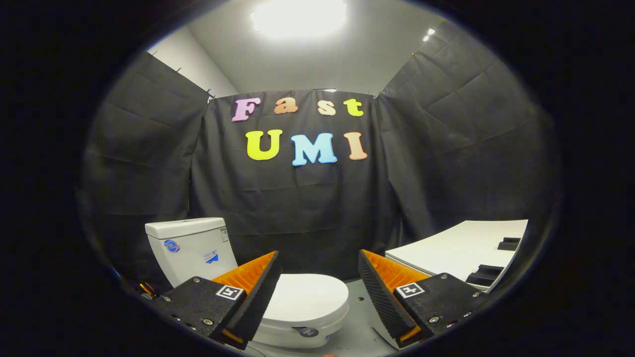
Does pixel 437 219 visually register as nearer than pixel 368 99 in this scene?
Yes

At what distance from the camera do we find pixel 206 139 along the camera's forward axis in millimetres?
1141

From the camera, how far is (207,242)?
0.449m

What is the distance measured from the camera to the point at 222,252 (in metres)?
0.515

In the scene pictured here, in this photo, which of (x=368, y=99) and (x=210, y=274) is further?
(x=368, y=99)

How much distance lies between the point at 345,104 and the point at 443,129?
1123mm

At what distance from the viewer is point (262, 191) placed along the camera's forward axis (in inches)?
47.78

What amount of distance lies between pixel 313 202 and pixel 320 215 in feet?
0.427

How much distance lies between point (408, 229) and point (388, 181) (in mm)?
503

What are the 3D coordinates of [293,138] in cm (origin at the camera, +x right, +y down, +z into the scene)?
(-26.0, -47.9, 137.6)

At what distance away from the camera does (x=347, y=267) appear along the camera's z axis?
3.889ft

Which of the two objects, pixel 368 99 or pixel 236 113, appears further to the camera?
pixel 368 99

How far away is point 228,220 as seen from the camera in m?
1.095

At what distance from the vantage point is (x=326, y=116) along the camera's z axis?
1477 mm

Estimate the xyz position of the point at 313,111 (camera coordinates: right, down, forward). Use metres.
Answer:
(-0.094, -0.846, 1.473)

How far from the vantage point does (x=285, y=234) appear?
116.2cm

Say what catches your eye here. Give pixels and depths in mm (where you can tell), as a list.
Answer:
- walls (308, 208): 1242 mm
- little square marker (229, 292)
- white bench (457, 247)
- toilet (278, 298)
- small dark badge (307, 331)
- tank (191, 247)

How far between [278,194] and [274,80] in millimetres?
2313
